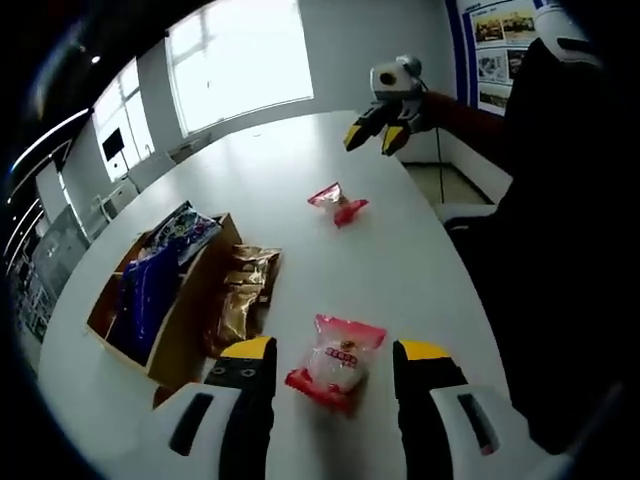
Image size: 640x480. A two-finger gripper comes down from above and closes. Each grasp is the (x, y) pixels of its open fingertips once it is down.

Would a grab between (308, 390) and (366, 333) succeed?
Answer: No

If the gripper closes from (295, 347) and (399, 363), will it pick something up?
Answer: Yes

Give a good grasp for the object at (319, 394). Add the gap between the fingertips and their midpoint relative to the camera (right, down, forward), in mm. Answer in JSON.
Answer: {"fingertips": [[300, 350], [380, 372]], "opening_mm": 59, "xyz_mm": [5, 82, 128]}

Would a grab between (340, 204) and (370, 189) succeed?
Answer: No

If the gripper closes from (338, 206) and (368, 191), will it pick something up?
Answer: No

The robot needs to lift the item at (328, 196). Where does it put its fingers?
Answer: [[320, 215], [351, 200]]

